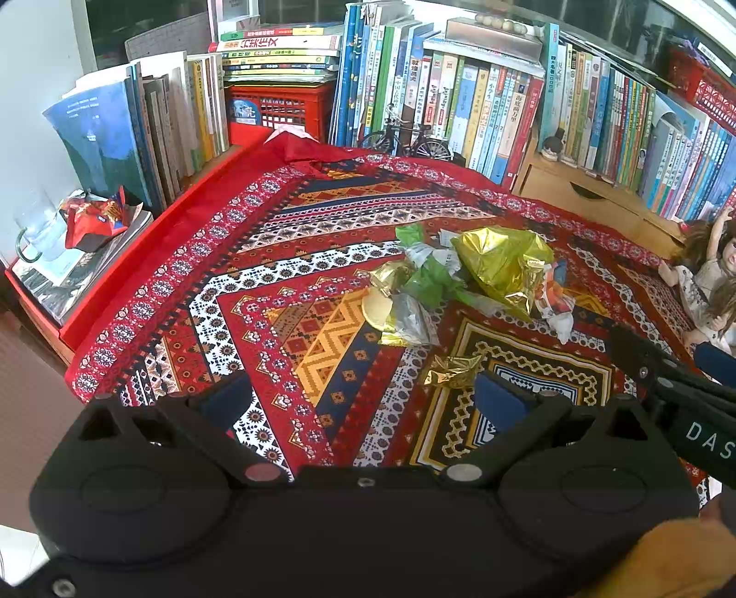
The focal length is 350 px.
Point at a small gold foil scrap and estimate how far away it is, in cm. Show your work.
Position in the image: (453, 370)
Edges: (453, 356), (453, 389)
Apparent span = 389 - 356 = 33 px
Real span ≈ 3.6 cm
Depth = focal length × real span / apparent span = 350 × 3.6 / 33 = 38.2 cm
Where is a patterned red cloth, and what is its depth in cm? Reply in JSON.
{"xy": [285, 295], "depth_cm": 41.4}
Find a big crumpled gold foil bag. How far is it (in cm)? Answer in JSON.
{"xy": [502, 258], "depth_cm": 40.6}
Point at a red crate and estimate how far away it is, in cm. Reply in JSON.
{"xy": [281, 108], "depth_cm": 58.8}
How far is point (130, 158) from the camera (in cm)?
39.7
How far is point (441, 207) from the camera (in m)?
0.543
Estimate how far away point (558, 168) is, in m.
0.515
